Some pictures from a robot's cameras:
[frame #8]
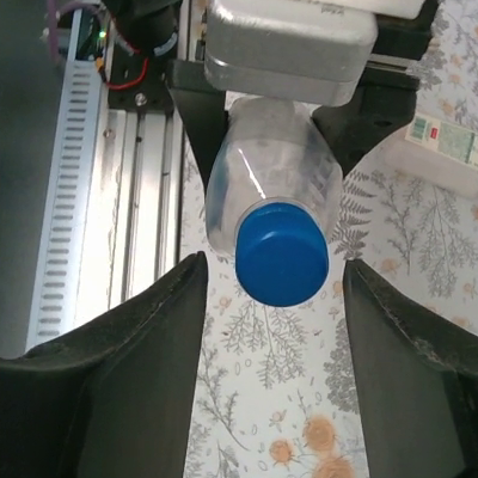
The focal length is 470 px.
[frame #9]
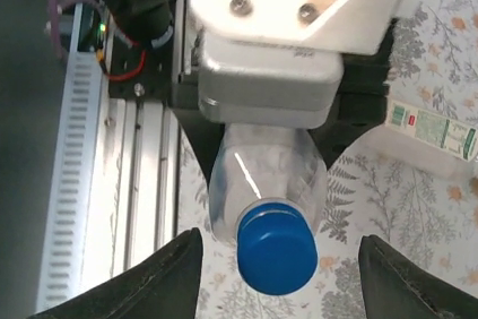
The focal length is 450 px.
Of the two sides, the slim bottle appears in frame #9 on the right.
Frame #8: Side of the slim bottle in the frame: right.
